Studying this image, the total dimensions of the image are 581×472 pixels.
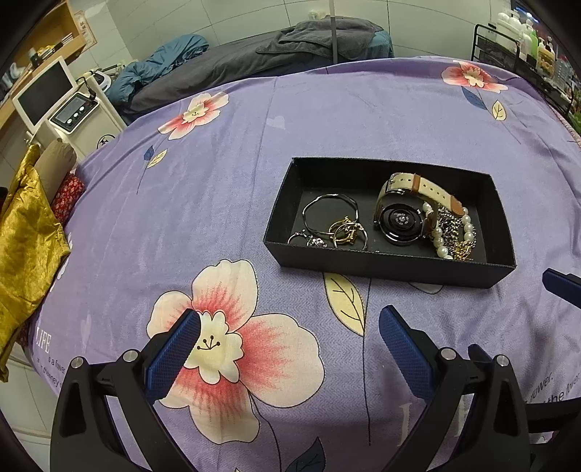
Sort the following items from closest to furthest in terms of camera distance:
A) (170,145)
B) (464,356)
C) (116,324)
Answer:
(464,356) → (116,324) → (170,145)

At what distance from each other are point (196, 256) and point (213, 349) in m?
0.10

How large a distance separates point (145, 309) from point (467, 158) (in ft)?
1.34

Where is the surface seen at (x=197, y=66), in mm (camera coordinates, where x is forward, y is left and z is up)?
(761, 457, 874)

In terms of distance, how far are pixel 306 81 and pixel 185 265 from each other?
396 millimetres

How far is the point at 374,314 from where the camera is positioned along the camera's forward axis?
0.16 meters

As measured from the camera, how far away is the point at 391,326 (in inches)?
3.71

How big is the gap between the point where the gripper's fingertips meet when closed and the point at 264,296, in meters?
0.06

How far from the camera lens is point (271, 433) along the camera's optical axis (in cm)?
12.2

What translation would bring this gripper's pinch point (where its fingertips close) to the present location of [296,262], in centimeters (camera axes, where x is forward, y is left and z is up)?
(4.9, -0.5, 2.0)

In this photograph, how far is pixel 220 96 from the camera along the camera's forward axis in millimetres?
391

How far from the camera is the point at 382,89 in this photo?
11.46 inches

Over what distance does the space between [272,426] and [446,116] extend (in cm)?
42.4

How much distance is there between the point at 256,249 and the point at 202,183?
13.6 centimetres

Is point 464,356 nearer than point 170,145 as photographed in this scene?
Yes

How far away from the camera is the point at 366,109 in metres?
0.27

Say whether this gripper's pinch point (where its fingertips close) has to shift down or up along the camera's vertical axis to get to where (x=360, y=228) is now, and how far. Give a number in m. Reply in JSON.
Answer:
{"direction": "up", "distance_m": 0.048}

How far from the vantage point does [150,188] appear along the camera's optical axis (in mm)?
295

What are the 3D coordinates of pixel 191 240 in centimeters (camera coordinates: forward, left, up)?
(22.7, 10.8, 0.5)

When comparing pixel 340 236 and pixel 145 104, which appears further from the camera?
pixel 145 104

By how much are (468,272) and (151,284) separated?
29.4 cm

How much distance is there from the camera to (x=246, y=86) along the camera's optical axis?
1.272 ft

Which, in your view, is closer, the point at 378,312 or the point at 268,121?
the point at 378,312

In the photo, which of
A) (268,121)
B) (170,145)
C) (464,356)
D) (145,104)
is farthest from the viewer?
(145,104)

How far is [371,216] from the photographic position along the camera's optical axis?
197mm

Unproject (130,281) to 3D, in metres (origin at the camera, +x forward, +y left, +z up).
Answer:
(0.215, 0.192, -0.044)

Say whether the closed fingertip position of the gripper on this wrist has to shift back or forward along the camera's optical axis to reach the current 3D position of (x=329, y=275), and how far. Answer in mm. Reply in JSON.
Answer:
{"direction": "forward", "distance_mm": 51}
